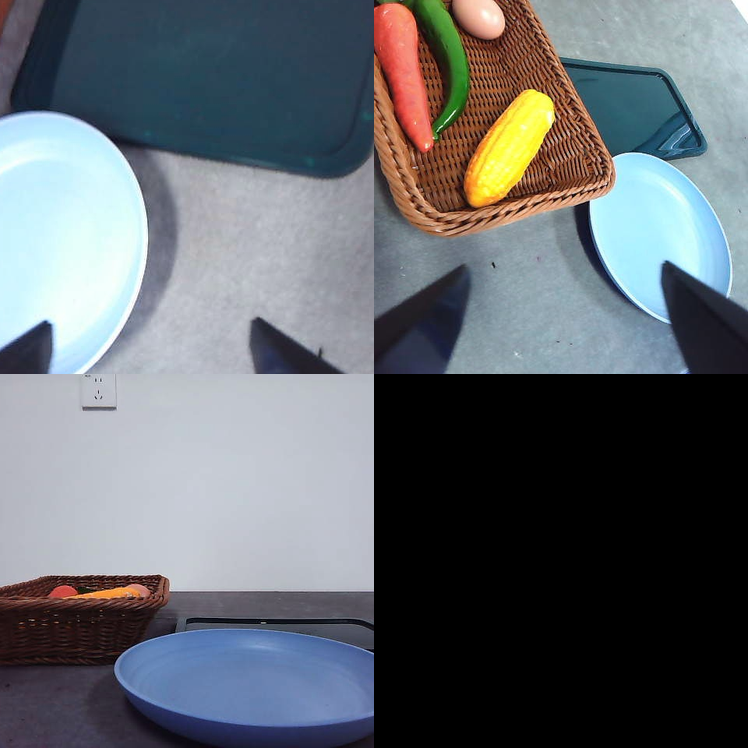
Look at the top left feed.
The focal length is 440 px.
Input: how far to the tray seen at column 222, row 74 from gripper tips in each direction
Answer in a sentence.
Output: Go 4.8 centimeters to the right, 6.1 centimeters up and 21.1 centimeters forward.
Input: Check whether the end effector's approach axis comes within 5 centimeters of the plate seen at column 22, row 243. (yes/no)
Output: No.
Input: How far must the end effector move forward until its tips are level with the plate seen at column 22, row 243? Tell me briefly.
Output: Around 19.5 centimeters forward.
